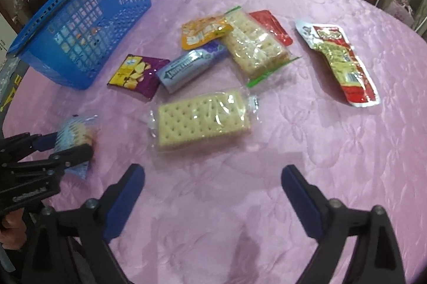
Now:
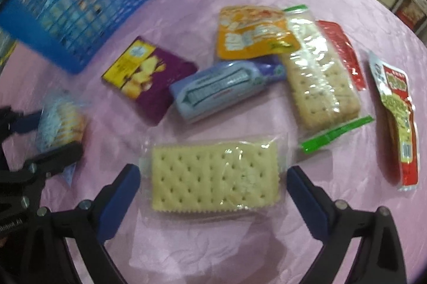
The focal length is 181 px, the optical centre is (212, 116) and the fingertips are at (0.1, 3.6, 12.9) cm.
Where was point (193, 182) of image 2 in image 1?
[187, 120]
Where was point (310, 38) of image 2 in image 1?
[242, 24]
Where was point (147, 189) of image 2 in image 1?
[155, 135]
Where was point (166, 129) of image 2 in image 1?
[157, 102]
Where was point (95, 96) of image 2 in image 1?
[104, 98]
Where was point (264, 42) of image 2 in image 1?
[211, 34]
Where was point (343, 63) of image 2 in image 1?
[270, 32]
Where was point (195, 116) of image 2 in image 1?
[174, 84]
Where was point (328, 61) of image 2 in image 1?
[255, 34]
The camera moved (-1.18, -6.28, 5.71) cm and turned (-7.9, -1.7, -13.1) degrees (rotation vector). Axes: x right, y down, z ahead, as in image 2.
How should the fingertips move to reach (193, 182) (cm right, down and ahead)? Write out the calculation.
Same point in image 1: (187, 120)
Lens distortion: small
With the camera's turn undone = (187, 120) rotated by (7.9, 1.7, 13.1) degrees = (195, 90)
Disparity in y = 90 − 182 = -92 px
Pixels from centre = 90 − 116 = -26 px
Depth = (focal length × move down − pixels from centre × move ahead) ÷ disparity = (181 × (-6.28) − (-26) × 5.71) ÷ (-92) = (-1136.68 − (-148.46)) ÷ (-92) = -988.22 ÷ (-92) = 10.7 cm
Right of the camera ≈ -1.2 cm
Down from the camera ≈ 4.2 cm
From the fingertips = (right, down, depth) − fingertips = (-1.2, 4.2, 10.7) − (0.1, 3.6, 12.9) = (-1.3, 0.6, -2.2) cm
If I closed now, would that point be between the fingertips? yes
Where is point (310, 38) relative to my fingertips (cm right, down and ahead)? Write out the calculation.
Same point in image 1: (242, 24)
Lens distortion: noticeable, but triangulation still works here
With the camera's turn undone = (242, 24) rotated by (7.9, 1.7, 13.1) degrees = (275, 0)
Disparity in y = 0 − 38 = -38 px
Pixels from centre = 0 − 116 = -116 px
Depth = (focal length × move down − pixels from centre × move ahead) ÷ disparity = (181 × (-6.28) − (-116) × 5.71) ÷ (-38) = (-1136.68 − (-662.36)) ÷ (-38) = -474.32 ÷ (-38) = 12.5 cm
Right of the camera ≈ 8.2 cm
Down from the camera ≈ -6.5 cm
From the fingertips = (right, down, depth) − fingertips = (8.2, -6.5, 12.5) − (0.1, 3.6, 12.9) = (8.1, -10.1, -0.4) cm
If I closed now, would that point be between the fingertips? no
